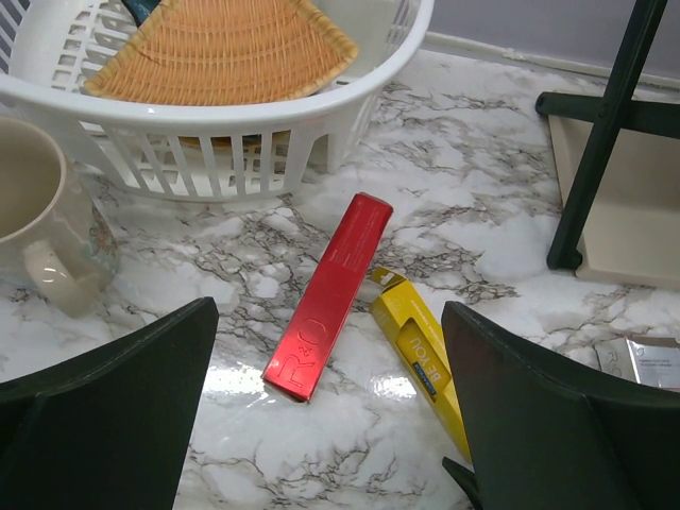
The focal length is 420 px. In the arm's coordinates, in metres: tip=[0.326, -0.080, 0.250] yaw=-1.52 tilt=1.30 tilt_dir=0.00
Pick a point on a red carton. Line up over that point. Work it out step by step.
Red carton: at (293, 371)
Where the gripper would land: (293, 383)
Error right in the image ≈ -0.001 m
Error up in the image ≈ 0.009 m
Image right, in the arm's axes = (cos(yaw), sin(yaw)) = (cos(-1.52), sin(-1.52)) = (0.051, -0.999)
Image up, in the arm's axes = (-sin(yaw), cos(yaw)) = (0.999, 0.051)
Move = error right × image right + error up × image up = -0.001 × (0.051, -0.999) + 0.009 × (0.999, 0.051) = (0.009, 0.001) m
New position = tip + move = (0.326, -0.080) + (0.009, 0.001) = (0.335, -0.079) m
Distance to move = √(0.009² + 0.001²) = 0.009 m
Lined up before moving (within 0.02 m)? 0.009 < 0.02, so yes
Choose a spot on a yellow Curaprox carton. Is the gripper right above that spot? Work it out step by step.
Yellow Curaprox carton: at (400, 310)
Where the gripper would land: (293, 383)
Error right in the image ≈ 0.088 m
Error up in the image ≈ 0.063 m
Image right, in the arm's axes = (cos(yaw), sin(yaw)) = (cos(-1.52), sin(-1.52)) = (0.051, -0.999)
Image up, in the arm's axes = (-sin(yaw), cos(yaw)) = (0.999, 0.051)
Move = error right × image right + error up × image up = 0.088 × (0.051, -0.999) + 0.063 × (0.999, 0.051) = (0.067, -0.085) m
New position = tip + move = (0.326, -0.080) + (0.067, -0.085) = (0.393, -0.165) m
Distance to move = √(0.067² + (-0.085)²) = 0.108 m
Lined up (within 0.02 m)? 0.108 ≥ 0.02, so no
